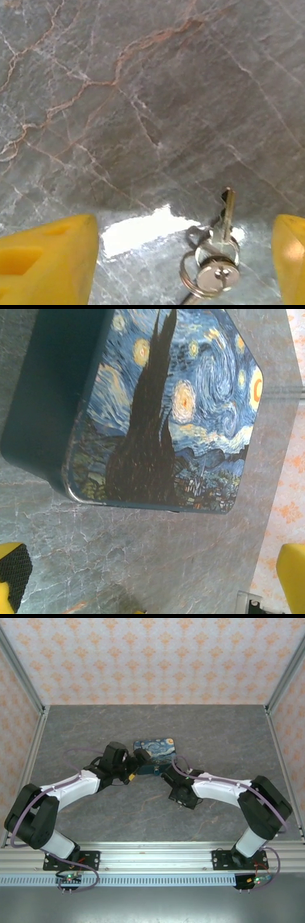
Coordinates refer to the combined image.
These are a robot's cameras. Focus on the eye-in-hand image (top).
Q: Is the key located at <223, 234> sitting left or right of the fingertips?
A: Right, judging by the image.
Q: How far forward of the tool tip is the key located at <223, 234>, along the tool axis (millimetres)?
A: Roughly 5 millimetres.
